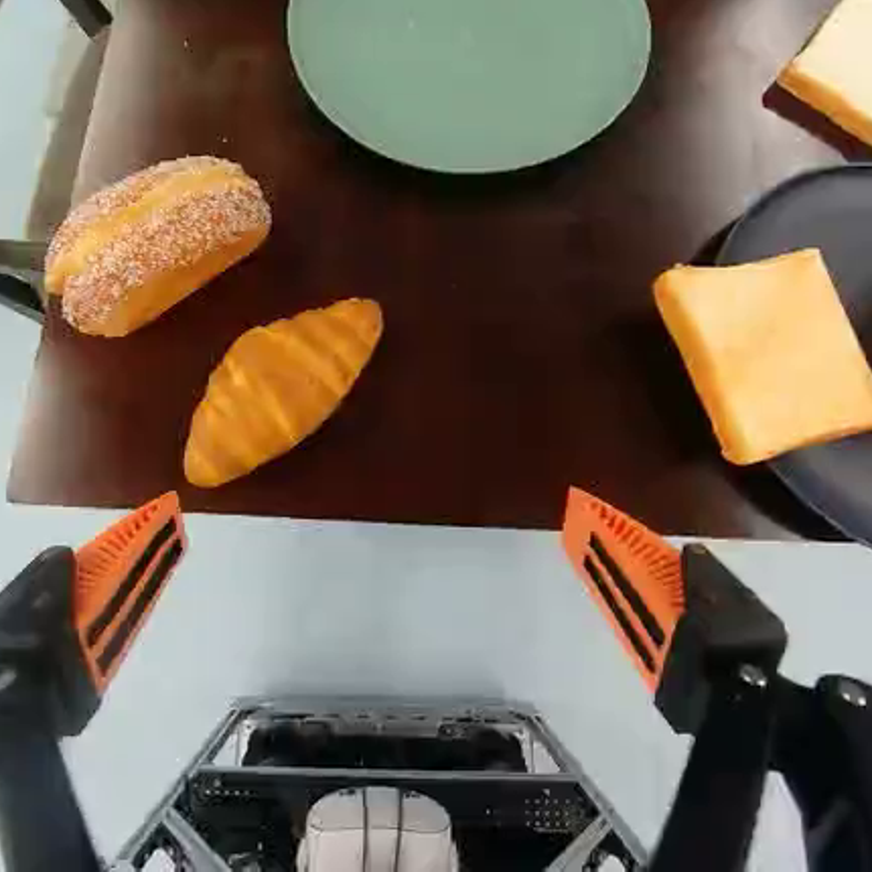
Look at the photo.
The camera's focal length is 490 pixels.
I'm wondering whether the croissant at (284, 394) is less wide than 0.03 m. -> Nope
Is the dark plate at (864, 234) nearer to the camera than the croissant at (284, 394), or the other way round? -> The croissant
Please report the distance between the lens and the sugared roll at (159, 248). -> 26.2 cm
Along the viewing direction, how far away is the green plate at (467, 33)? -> 34.4 cm
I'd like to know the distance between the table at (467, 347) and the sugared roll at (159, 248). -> 18.5 cm
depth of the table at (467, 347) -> 30.1 cm
